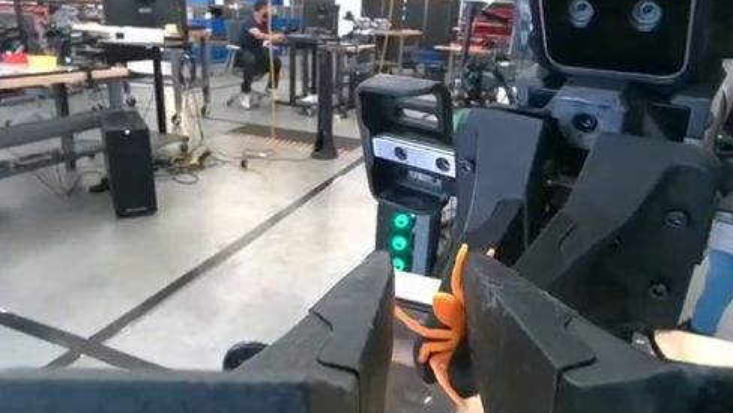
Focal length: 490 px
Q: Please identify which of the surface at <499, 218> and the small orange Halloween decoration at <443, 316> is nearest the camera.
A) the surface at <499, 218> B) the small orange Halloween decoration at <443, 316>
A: B
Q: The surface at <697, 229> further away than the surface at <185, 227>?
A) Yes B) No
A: B
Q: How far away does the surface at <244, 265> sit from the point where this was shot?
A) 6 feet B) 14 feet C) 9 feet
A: C
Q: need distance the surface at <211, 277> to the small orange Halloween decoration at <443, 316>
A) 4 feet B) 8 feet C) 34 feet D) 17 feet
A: B
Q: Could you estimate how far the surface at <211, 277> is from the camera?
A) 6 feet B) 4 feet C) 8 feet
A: C
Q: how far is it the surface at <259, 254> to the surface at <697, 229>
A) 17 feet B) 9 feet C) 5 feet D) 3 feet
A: B
